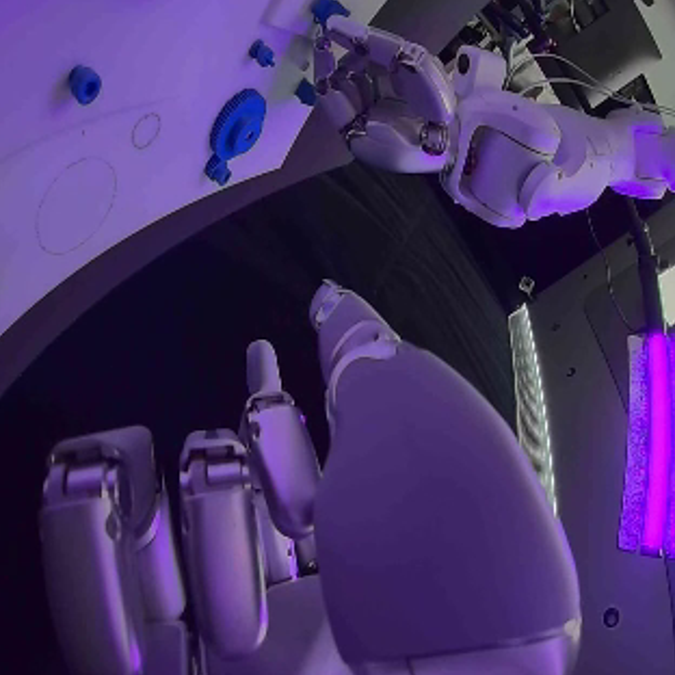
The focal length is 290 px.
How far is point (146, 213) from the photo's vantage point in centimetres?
22.8

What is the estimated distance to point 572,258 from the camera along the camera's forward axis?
7.566 feet

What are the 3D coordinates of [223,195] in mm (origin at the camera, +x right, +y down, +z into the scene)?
(-142, -147, 346)

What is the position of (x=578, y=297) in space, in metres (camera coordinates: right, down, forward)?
(2.118, -0.378, 2.080)

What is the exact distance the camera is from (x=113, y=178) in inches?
6.61

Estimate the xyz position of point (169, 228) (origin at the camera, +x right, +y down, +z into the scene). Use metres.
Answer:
(-0.179, -0.100, 0.283)

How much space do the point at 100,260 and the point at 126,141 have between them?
9.6 cm

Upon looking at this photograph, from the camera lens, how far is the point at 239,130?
0.24 meters

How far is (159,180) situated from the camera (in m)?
0.22

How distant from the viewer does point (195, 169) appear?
0.26m

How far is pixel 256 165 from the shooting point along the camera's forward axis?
0.36 m

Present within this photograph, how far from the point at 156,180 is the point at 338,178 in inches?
49.39

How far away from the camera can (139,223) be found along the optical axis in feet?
0.75

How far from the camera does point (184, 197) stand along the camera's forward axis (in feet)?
0.89
